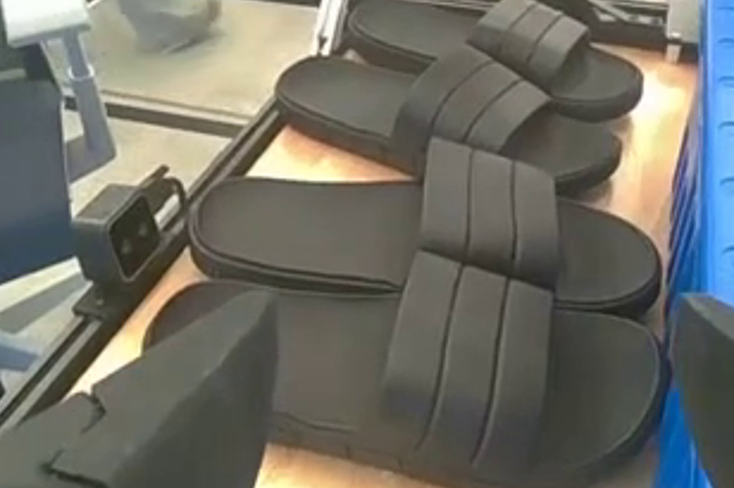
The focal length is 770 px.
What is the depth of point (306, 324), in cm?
41.5
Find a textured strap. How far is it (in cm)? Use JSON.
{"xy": [489, 196], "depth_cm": 44.6}
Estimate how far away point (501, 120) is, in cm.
52.7
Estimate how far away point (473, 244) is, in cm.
41.9
